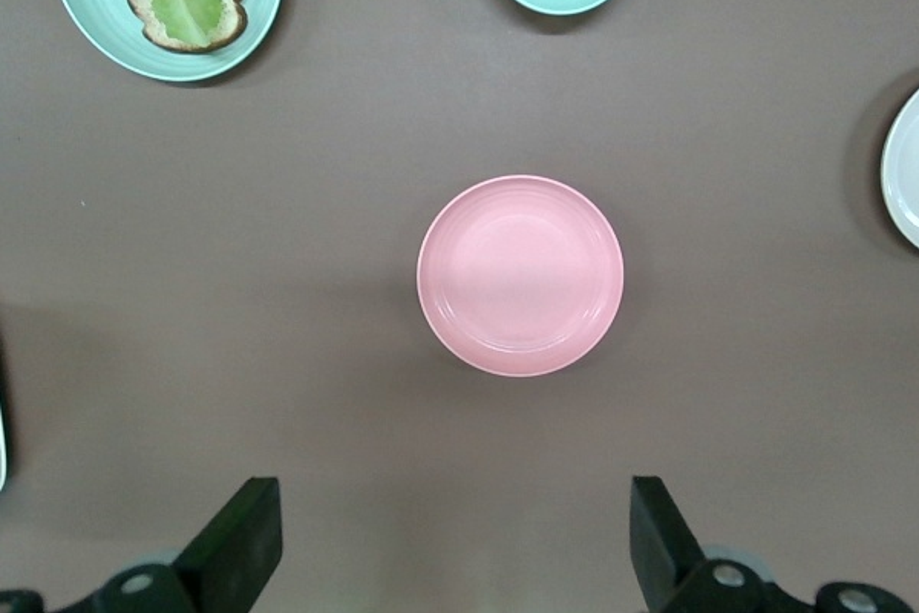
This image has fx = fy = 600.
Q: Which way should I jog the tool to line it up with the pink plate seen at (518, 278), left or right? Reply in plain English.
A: Pretty sure it's right.
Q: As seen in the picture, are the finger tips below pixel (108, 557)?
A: No.
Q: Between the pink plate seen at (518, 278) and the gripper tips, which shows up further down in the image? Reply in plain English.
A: In the image, the gripper tips appear further down.
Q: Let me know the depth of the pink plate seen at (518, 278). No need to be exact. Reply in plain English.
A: Looks like 59 cm.
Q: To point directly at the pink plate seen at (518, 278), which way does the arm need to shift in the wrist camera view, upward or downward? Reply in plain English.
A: That's a move up.
